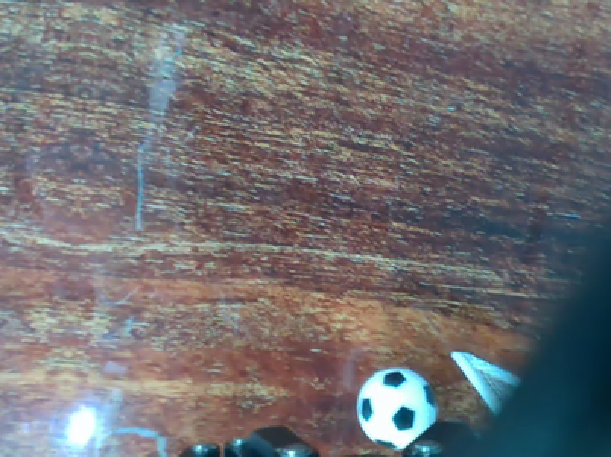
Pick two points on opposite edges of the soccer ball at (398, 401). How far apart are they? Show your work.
True span ≈ 3.5 cm
Opposite edges: (366, 434), (422, 378)
Span in the image = √((422 - 366)² + (434 - 378)²) = 79 px
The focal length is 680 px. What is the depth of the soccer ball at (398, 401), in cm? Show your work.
Distance from the camera = focal length · true span / span in the image = 680 · 3.5 / 79 = 30.1 cm
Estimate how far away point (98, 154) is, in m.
0.273
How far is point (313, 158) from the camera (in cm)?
29.3
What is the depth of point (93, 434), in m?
0.305
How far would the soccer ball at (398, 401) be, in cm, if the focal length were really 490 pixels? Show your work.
Distance from the camera = focal length · true span / span in the image = 490 · 3.5 / 79 = 21.7 cm
